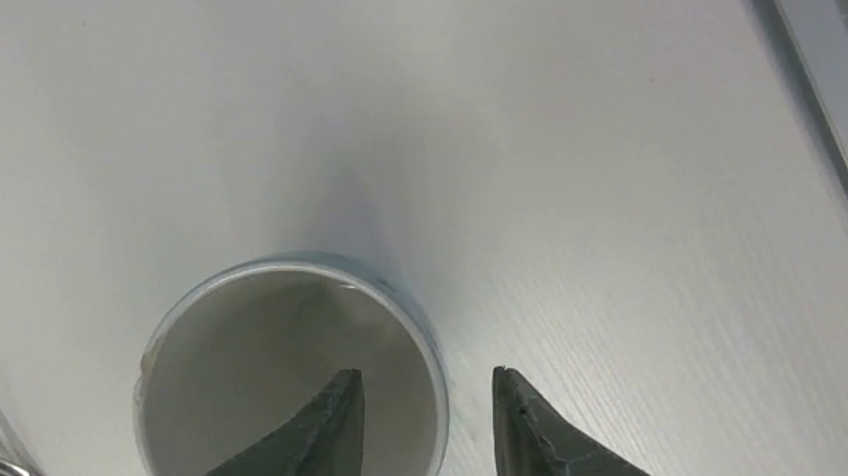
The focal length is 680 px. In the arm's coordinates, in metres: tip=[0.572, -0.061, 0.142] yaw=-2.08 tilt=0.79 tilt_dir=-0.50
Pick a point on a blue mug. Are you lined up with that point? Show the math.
Blue mug: at (291, 318)
Spot straight below the gripper: (433, 316)
Gap right in the image ≈ -0.056 m
Gap up in the image ≈ 0.000 m
Image right, in the arm's axes = (cos(yaw), sin(yaw)) = (cos(-2.08), sin(-2.08)) = (-0.487, -0.873)
Image up, in the arm's axes = (-sin(yaw), cos(yaw)) = (0.873, -0.487)
Move = gap right · image right + gap up · image up = -0.056 · (-0.487, -0.873) + 0.000 · (0.873, -0.487) = (0.027, 0.049) m
Target = tip + move = (0.572, -0.061) + (0.027, 0.049) = (0.599, -0.012) m
Distance to move = √(0.027² + 0.049²) = 0.056 m
Lined up (within 0.02 m)? 0.056 ≥ 0.02, so no
